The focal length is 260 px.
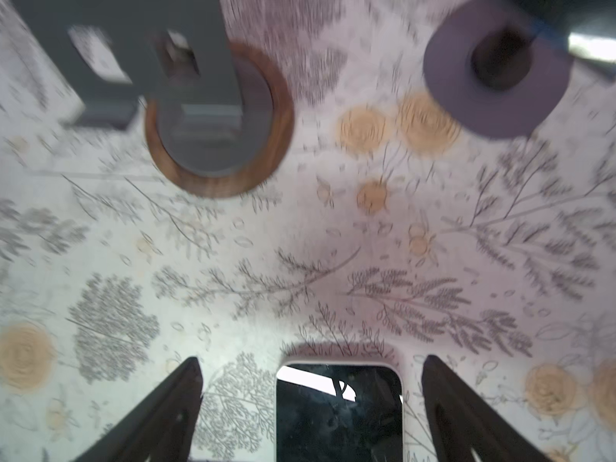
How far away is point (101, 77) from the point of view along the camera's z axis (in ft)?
0.32

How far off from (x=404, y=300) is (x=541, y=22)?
130 mm

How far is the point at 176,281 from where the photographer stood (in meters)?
0.16

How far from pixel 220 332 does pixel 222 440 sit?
59mm

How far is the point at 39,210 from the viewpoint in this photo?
172 mm

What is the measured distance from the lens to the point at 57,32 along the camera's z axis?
87mm

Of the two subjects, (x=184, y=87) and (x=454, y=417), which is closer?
(x=454, y=417)

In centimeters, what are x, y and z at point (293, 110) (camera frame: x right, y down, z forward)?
(-0.9, -7.1, 16.1)

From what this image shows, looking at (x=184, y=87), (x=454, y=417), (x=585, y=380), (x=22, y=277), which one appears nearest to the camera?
(x=454, y=417)

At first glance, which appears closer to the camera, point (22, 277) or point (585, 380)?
point (585, 380)

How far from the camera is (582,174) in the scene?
0.15 metres

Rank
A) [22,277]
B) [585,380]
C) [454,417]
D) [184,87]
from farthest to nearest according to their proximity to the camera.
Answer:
[22,277] > [585,380] > [184,87] > [454,417]

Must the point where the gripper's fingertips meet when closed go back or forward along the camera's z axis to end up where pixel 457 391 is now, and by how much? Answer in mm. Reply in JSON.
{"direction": "back", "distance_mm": 21}

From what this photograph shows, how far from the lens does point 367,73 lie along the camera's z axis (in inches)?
6.29

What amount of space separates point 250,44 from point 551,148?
0.19 meters

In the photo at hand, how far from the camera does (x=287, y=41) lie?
0.538 ft

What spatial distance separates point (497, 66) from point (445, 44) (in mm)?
33

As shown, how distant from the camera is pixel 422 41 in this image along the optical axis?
15.8 cm

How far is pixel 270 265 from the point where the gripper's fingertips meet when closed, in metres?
0.07

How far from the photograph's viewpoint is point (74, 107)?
17.3cm

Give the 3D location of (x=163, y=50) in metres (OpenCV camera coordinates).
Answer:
(-0.051, -0.060, 0.090)

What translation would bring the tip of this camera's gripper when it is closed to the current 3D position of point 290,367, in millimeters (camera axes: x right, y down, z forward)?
(-10, 24, 53)

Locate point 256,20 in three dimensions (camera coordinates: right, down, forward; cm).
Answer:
(-3.3, -12.8, 16.6)

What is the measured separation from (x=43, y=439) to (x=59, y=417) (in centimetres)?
1.6

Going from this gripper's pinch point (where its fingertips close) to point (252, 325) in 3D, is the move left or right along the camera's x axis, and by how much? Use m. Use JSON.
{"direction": "left", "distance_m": 0.034}

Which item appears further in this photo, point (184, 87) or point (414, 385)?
point (414, 385)

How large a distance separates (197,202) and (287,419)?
0.427ft
